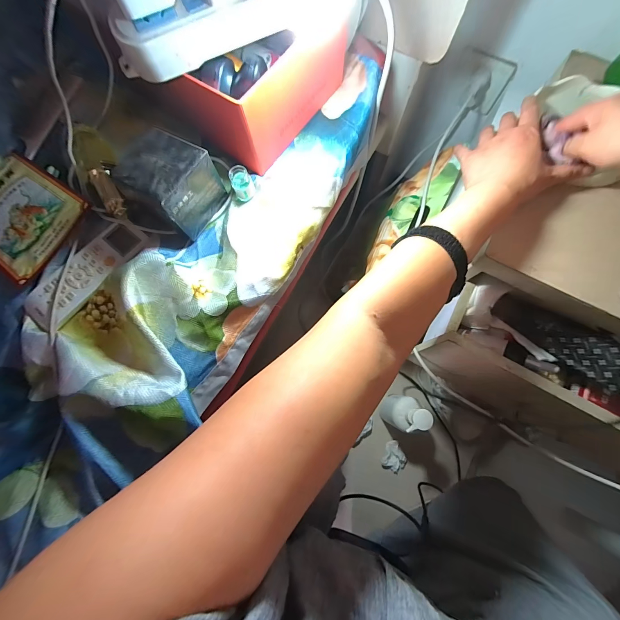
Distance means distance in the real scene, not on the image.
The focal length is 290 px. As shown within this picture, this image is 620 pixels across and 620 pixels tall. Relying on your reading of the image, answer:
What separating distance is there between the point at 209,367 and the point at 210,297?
0.071 meters

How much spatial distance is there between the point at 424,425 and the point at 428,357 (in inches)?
5.46

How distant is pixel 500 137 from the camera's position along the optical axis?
339 millimetres

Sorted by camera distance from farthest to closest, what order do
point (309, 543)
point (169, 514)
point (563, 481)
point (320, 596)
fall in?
point (563, 481)
point (309, 543)
point (320, 596)
point (169, 514)

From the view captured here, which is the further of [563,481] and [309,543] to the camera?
[563,481]

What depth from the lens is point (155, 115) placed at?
14.08 inches

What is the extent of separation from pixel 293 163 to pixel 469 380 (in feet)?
1.380

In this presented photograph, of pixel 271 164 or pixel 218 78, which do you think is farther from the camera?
pixel 271 164

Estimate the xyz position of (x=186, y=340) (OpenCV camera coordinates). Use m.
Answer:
(-0.123, 0.030, 0.285)

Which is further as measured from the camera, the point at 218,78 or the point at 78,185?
the point at 78,185

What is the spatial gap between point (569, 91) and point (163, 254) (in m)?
0.553

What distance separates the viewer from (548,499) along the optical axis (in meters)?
0.616

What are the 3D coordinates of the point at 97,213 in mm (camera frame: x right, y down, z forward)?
(-231, -105, 311)

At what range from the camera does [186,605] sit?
0.339ft

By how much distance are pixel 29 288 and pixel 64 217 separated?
8.2 cm

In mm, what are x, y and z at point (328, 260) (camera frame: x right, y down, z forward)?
(47, -124, 719)

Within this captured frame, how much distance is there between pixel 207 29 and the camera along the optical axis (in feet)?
0.764

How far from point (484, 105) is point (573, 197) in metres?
0.309

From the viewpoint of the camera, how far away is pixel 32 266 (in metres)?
0.293

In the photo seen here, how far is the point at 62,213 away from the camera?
1.010ft

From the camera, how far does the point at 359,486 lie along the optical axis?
688 millimetres

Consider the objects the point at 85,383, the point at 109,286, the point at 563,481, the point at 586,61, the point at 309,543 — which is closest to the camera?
the point at 309,543

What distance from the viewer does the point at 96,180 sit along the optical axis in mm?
306
